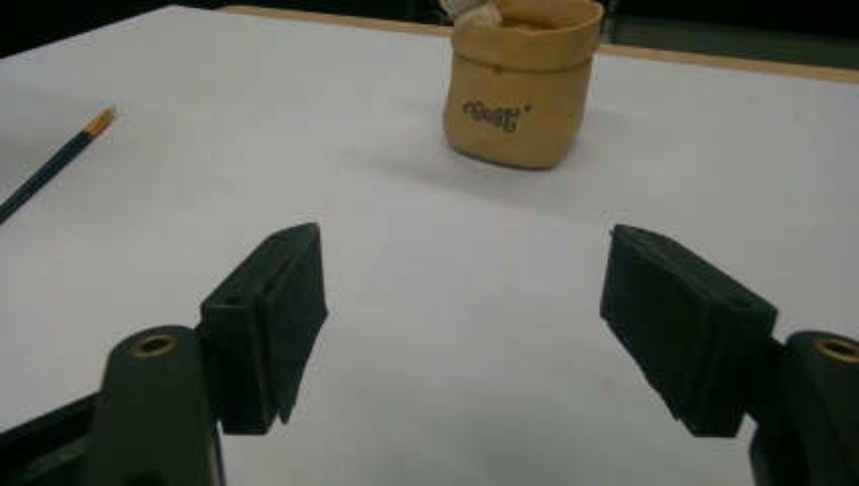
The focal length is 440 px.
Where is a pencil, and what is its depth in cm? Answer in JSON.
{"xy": [49, 167], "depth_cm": 28.1}
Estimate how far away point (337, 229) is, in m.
0.224
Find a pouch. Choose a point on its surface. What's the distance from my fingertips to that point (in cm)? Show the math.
Where the fingertips would meet: pixel (463, 268), depth ≈ 11.2 cm
Pouch: pixel (521, 86), depth ≈ 22.1 cm
Forward = object depth - fingertip depth = 22.1 - 11.2 = 10.9 cm
Right of the fingertips ≈ 3.8 cm
Down from the fingertips ≈ -8.5 cm
Straight-line distance = sqrt(forward^2 + right^2 + down^2) = sqrt(10.9^2 + 3.8^2 + (-8.5)^2) = 14.3 cm
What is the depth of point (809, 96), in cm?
31.0
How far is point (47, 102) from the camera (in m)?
0.370
